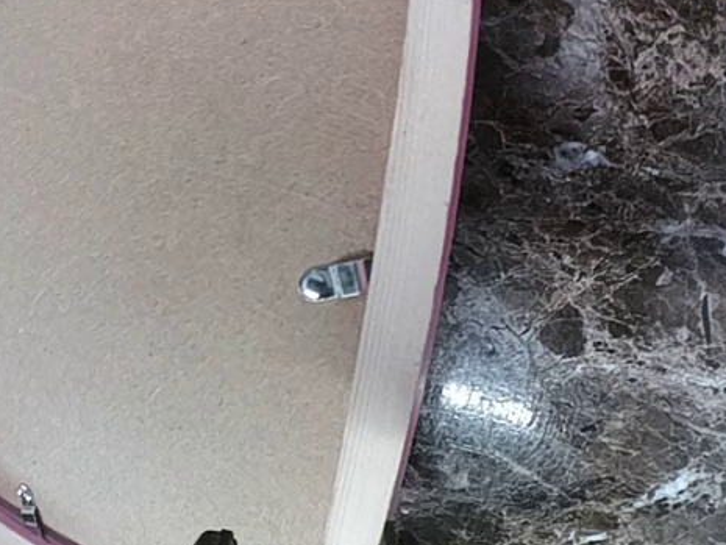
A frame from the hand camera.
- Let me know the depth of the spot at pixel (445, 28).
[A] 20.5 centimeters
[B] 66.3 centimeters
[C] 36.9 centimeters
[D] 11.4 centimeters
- D
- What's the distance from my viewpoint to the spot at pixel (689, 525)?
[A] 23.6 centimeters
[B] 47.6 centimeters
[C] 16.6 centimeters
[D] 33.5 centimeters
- C
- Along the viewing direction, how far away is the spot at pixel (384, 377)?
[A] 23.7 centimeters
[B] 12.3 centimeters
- B
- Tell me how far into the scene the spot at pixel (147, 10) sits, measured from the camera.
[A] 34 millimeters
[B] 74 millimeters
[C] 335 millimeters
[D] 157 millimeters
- D
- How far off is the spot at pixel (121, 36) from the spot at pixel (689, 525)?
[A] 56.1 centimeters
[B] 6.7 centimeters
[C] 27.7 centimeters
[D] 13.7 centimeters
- C
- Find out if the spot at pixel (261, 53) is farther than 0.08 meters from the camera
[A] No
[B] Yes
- B
